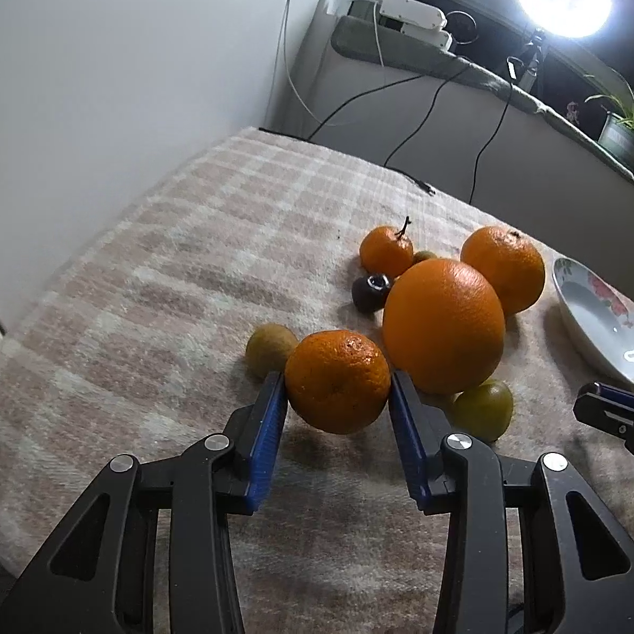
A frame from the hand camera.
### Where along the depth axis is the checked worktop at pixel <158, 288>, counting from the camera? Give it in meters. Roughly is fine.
0.16 meters

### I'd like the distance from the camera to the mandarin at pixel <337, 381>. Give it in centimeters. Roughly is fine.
10 centimeters

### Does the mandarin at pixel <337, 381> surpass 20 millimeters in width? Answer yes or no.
yes

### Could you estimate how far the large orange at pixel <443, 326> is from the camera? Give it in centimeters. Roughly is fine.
14 centimeters

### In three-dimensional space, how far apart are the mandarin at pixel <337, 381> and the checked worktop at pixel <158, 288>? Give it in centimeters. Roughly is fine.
12 centimeters

